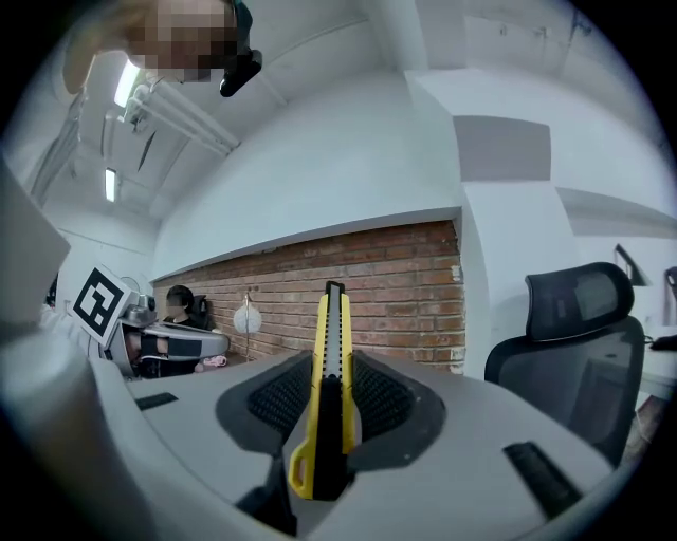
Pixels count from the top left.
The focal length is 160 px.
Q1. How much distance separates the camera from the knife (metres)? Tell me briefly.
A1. Looks like 0.095 m.

